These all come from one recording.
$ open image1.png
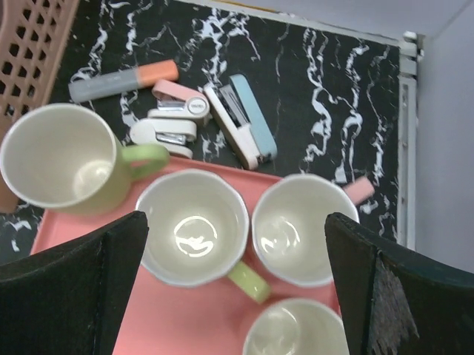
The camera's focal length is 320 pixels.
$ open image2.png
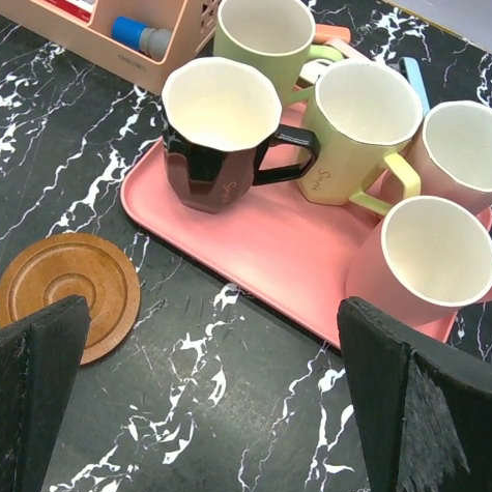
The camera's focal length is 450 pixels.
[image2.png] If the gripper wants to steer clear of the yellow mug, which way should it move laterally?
left
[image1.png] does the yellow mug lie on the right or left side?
left
